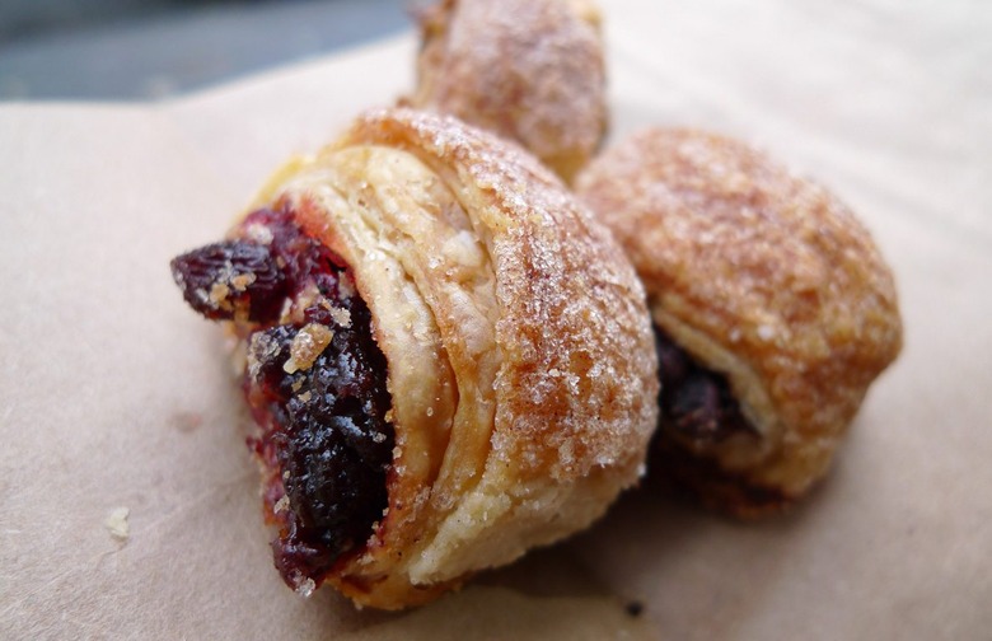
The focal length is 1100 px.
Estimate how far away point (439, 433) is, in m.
0.084
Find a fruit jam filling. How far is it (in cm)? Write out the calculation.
Pixel: (302, 385)
Endpoints: (260, 210), (344, 553)
Size in the image = √((344 - 260)² + (553 - 210)²) = 353 px
True size ≈ 2.7 cm
Depth = focal length × true size / size in the image = 1100 × 2.7 / 353 = 8.4 cm
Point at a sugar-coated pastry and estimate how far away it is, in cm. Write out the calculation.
Pixel: (427, 358)
Endpoints: (366, 113), (481, 567)
Size in the image = √((481 - 366)² + (567 - 113)²) = 468 px
True size ≈ 3.6 cm
Depth = focal length × true size / size in the image = 1100 × 3.6 / 468 = 8.5 cm
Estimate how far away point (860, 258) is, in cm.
10.5
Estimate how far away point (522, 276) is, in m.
0.084
